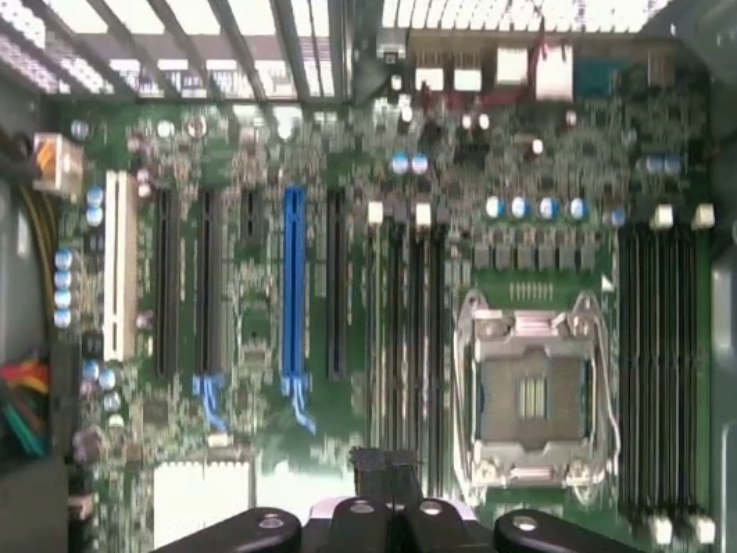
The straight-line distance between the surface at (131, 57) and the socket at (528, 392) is 9.1 inches.
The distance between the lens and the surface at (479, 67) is 10.3 inches.
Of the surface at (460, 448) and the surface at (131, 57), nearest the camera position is the surface at (131, 57).
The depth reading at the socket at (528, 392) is 10.4 inches.
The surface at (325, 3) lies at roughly 7.2 inches from the camera.
